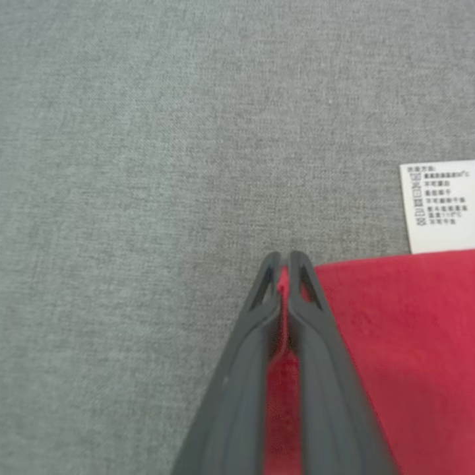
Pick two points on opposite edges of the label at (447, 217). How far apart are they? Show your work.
Real size ≈ 2.9 cm
Edges: (443, 161), (450, 250)
Apparent size = √((450 - 443)² + (250 - 161)²) = 89 px
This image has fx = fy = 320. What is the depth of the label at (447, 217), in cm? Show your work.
Depth = focal length · real size / apparent size = 320 · 2.9 / 89 = 10.4 cm
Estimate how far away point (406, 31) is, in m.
0.121
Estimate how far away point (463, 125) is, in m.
0.108
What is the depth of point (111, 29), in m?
0.131
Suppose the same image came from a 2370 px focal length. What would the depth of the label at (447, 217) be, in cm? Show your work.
Depth = focal length · real size / apparent size = 2370 · 2.9 / 89 = 77.2 cm
